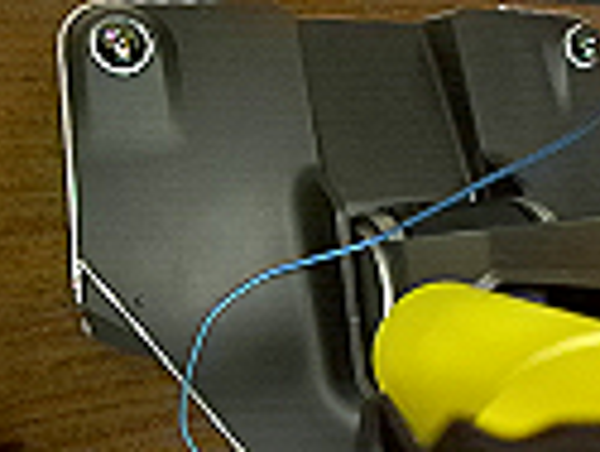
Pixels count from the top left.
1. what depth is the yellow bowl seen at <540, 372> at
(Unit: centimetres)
12.5
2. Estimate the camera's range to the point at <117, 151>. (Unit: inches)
15.5
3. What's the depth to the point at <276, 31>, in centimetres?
44.7
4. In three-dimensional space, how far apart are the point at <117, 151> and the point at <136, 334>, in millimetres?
161
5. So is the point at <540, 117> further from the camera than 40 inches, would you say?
No
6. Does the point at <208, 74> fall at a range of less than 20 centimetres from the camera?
No
